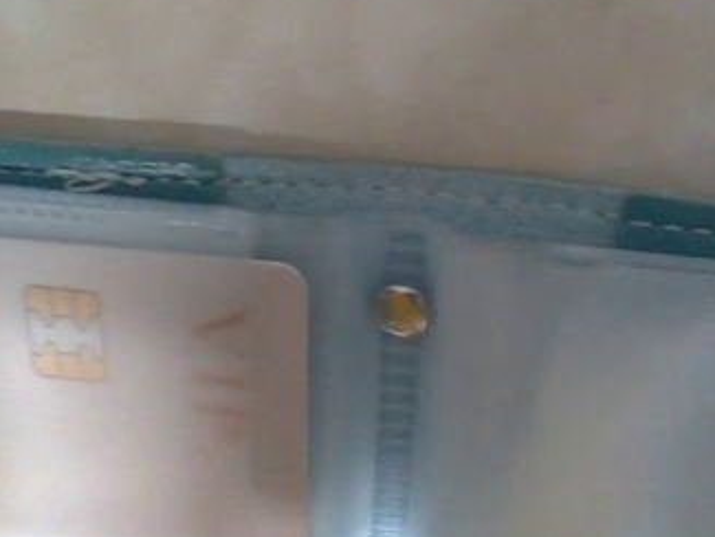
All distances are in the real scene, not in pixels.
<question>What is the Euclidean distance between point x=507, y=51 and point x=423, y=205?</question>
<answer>1.8 centimeters</answer>
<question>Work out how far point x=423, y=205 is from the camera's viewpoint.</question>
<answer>9.5 centimeters</answer>
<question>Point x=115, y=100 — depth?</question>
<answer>9.8 centimeters</answer>
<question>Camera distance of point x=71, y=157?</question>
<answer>9.9 centimeters</answer>
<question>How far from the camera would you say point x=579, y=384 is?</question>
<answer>9.8 centimeters</answer>
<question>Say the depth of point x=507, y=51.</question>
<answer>9.0 centimeters</answer>
